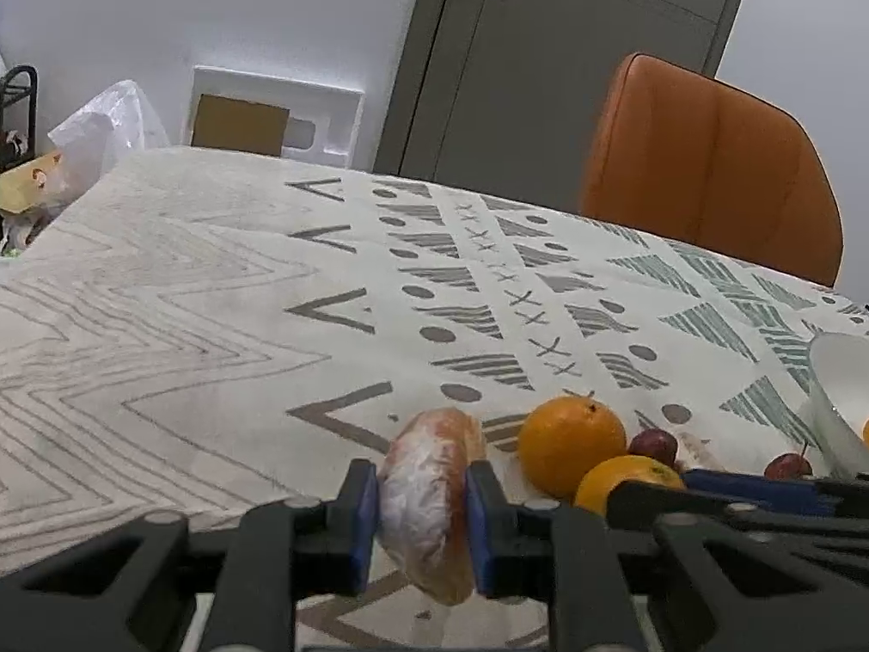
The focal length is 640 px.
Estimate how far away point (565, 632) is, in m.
0.066
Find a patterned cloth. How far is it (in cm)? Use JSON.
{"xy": [218, 329], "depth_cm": 27.5}
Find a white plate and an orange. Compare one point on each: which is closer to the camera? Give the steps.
White plate: at (859, 380), depth: about 36.9 cm
Orange: at (567, 434), depth: about 23.3 cm
Comparison: 23.3 < 36.9
Answer: orange
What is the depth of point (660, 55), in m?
1.609
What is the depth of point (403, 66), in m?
1.580
